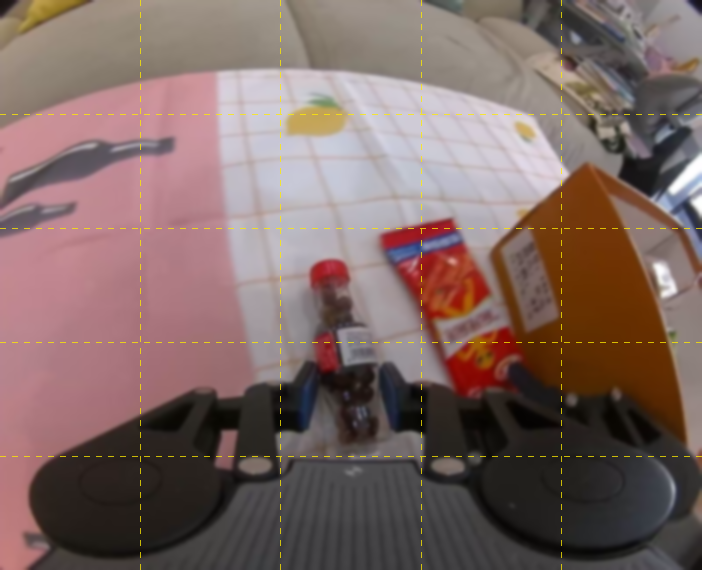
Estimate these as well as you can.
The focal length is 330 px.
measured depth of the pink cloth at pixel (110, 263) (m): 0.154
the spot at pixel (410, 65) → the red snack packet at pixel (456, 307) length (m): 0.377
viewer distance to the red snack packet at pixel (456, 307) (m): 0.200
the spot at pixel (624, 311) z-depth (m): 0.135
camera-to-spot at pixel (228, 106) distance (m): 0.235
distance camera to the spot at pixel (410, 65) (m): 0.377
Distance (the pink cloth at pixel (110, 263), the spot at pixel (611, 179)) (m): 0.321
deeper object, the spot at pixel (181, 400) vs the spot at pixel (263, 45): spot at pixel (263, 45)
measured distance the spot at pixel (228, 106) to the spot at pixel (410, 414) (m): 0.273
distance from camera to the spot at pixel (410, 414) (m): 0.100
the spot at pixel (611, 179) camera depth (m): 0.158
